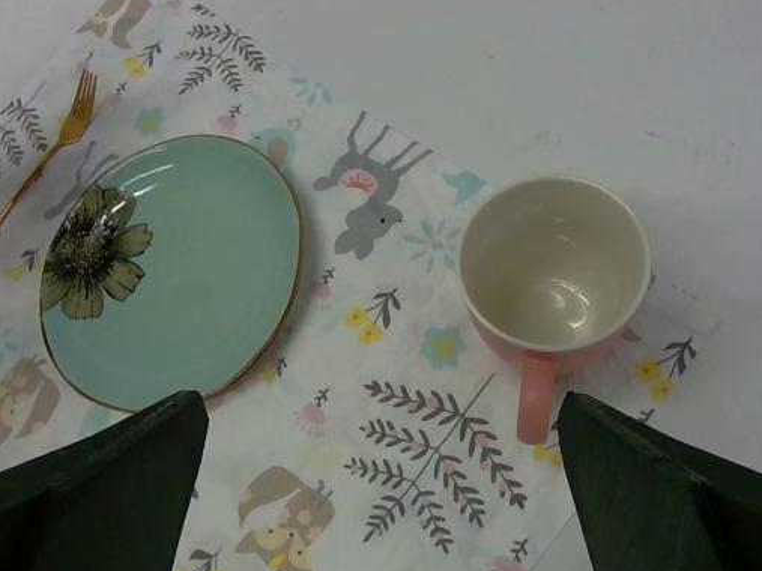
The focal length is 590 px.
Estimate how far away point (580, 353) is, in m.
0.248
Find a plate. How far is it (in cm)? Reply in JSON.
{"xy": [175, 271], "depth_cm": 41.0}
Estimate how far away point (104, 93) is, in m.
0.484
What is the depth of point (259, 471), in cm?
35.8
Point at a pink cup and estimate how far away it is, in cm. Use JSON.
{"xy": [556, 271], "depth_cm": 33.8}
